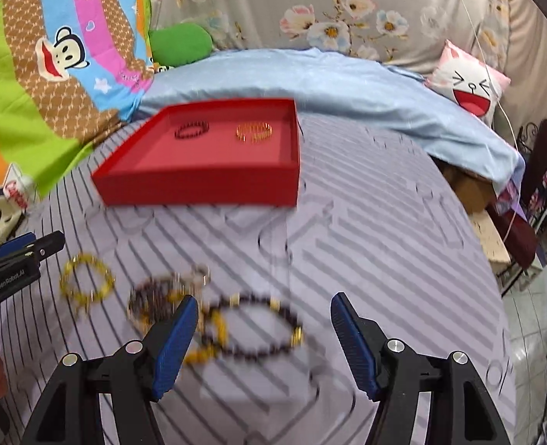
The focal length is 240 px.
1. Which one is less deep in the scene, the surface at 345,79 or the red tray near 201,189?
Looks like the red tray near 201,189.
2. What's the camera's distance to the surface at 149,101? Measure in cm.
52.4 centimeters from the camera.
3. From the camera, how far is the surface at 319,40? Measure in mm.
I'd say 966 millimeters.
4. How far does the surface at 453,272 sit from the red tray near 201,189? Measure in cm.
That's roughly 26.5 centimeters.
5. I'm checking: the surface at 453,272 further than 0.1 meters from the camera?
Yep.
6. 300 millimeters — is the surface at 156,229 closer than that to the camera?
Yep.
